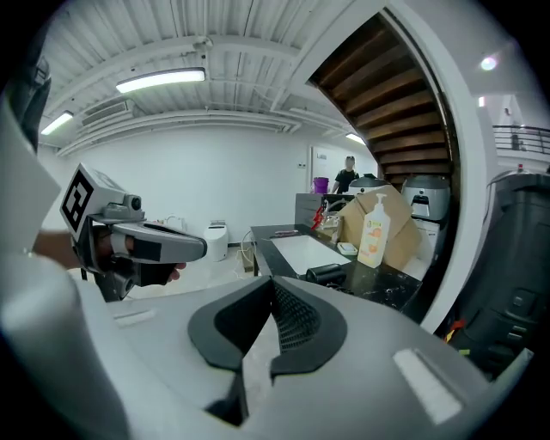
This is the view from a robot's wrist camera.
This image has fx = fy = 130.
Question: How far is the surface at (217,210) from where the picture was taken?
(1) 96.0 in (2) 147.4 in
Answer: (1) 96.0 in

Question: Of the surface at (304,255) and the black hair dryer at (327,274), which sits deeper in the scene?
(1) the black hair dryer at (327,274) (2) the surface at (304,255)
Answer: (2) the surface at (304,255)

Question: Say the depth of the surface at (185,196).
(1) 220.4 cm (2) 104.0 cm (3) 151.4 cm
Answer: (1) 220.4 cm

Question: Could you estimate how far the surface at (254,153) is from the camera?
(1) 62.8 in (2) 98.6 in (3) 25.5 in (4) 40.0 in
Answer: (2) 98.6 in

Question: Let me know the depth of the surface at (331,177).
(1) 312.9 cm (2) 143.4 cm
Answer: (1) 312.9 cm

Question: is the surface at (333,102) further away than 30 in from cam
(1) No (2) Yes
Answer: (2) Yes

